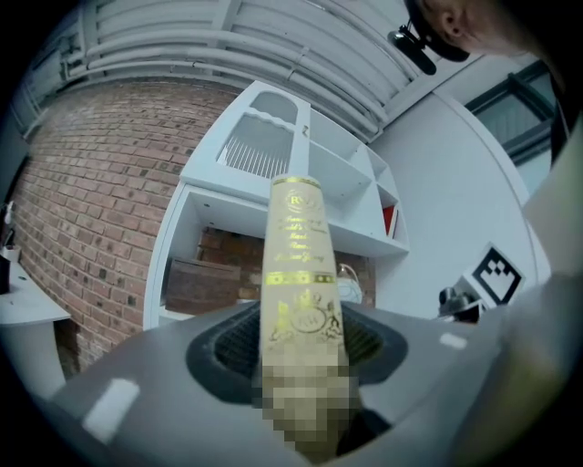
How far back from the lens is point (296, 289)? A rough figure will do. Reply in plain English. The depth is 8 cm.
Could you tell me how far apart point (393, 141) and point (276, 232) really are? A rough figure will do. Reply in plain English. Close to 178 cm.
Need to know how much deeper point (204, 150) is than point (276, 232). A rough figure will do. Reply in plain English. Point (204, 150) sits 16 cm further back.
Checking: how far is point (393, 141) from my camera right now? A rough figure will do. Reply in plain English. Approximately 112 cm.
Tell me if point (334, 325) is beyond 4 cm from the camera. yes
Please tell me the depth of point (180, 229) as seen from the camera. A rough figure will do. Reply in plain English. Point (180, 229) sits about 24 cm away.
